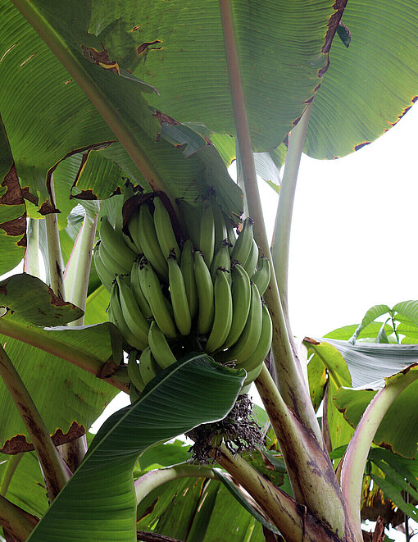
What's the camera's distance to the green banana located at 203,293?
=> 1.37 m
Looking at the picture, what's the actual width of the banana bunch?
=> 0.38 m
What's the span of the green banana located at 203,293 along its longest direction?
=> 0.17 m
